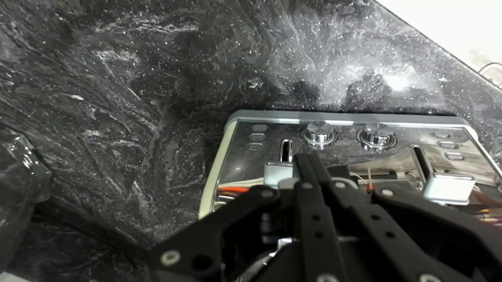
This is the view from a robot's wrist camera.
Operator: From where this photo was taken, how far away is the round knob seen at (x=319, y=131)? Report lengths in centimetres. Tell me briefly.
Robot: 29.4 centimetres from the camera.
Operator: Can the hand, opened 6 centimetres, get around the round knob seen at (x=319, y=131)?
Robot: yes
